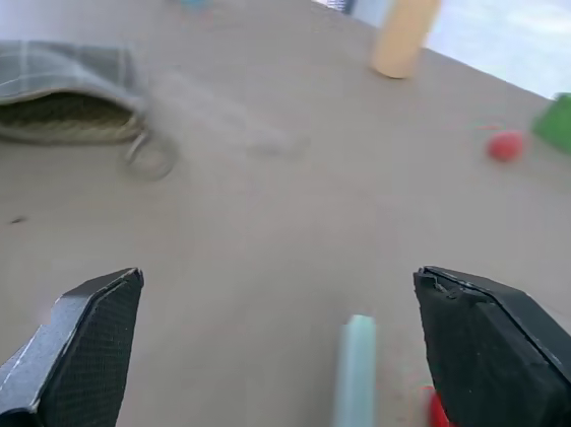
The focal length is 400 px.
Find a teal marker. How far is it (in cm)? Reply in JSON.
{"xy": [357, 397], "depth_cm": 20.6}
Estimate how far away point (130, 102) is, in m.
0.352
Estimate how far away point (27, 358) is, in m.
0.062
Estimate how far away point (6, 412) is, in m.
0.054
